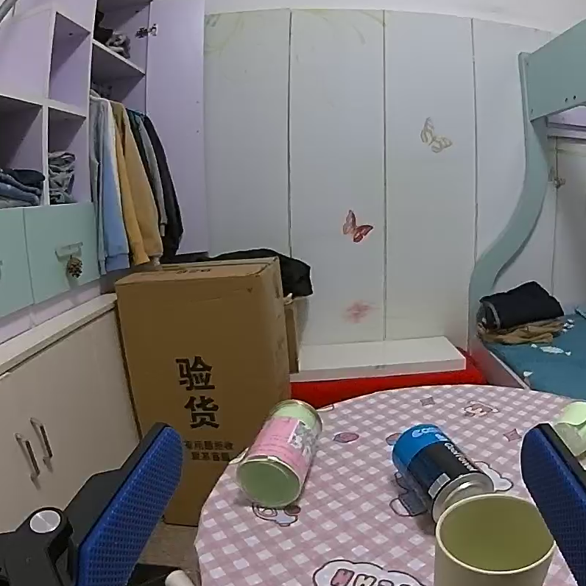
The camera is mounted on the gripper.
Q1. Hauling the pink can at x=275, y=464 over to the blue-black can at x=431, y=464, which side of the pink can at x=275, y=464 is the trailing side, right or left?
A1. left

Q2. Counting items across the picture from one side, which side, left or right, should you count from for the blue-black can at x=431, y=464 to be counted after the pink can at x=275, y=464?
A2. left

